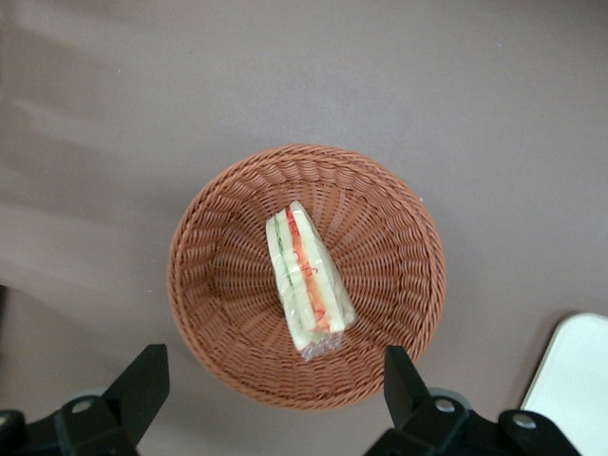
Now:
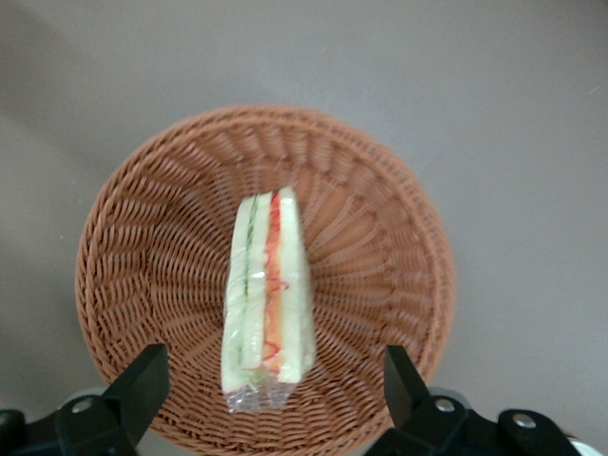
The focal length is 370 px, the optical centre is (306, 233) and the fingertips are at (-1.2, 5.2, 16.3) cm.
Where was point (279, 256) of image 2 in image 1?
[305, 252]
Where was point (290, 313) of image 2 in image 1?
[324, 287]
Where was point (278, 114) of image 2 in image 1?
[270, 155]
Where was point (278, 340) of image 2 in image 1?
[322, 307]
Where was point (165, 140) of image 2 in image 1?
[201, 200]
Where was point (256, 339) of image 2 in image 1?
[307, 310]
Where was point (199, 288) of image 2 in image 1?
[257, 294]
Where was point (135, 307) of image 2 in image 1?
[218, 322]
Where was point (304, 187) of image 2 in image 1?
[307, 195]
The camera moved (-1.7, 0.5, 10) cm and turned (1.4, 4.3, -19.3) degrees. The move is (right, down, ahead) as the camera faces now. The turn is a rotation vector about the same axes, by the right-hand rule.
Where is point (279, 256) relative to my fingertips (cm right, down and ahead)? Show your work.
Match in image 1: (305, 252)
Lens distortion: small
With the camera's turn undone = (305, 252) rotated by (-1.4, -4.3, 19.3) degrees = (270, 255)
Shift in x = 270 - 279 = -9 px, too small to triangulate
Depth by eye ≈ 25.3 cm
Right of the camera = (x - centre x) * depth / focal length = (279 - 306) * 25.3 / 370 = -1.8 cm
Down from the camera = (y - centre y) * depth / focal length = (256 - 233) * 25.3 / 370 = 1.6 cm
From the fingertips = (right, down, depth) - fingertips = (-1.8, 1.6, 25.3) - (-1.2, 5.2, 16.3) = (-0.6, -3.6, 9.0) cm
Is that point where the fingertips would close? no
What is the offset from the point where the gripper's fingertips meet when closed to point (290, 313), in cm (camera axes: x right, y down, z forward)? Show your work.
Match in image 1: (324, 287)
Lens distortion: small
With the camera's turn undone = (324, 287) rotated by (-1.4, -4.3, 19.3) degrees = (276, 294)
Shift in y = 294 - 313 = -19 px
Pixels from centre = 294 - 233 = 61 px
Depth = (focal length * move down - pixels from centre * move ahead) / shift = (370 * 0.5 - 61 * 10) / (-19) = (185 - 610) / (-19) = -425 / (-19) = 22.4 cm
Right of the camera = (x - centre x) * depth / focal length = (290 - 306) * 22.4 / 370 = -1.0 cm
Down from the camera = (y - centre y) * depth / focal length = (313 - 233) * 22.4 / 370 = 4.8 cm
From the fingertips = (right, down, depth) - fingertips = (-1.0, 4.8, 22.4) - (-1.2, 5.2, 16.3) = (0.2, -0.4, 6.1) cm
Is that point where the fingertips would close? no
